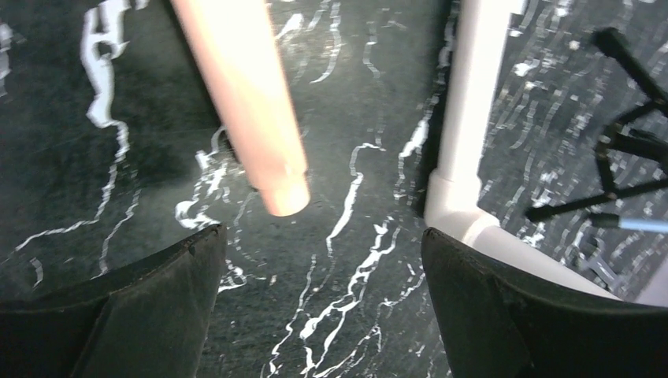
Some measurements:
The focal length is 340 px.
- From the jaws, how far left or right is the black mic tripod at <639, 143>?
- Right 10.5 in
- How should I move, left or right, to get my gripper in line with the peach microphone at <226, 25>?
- Left
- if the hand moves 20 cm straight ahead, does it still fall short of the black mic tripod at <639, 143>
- No
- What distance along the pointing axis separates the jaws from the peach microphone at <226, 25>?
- 1.8 in
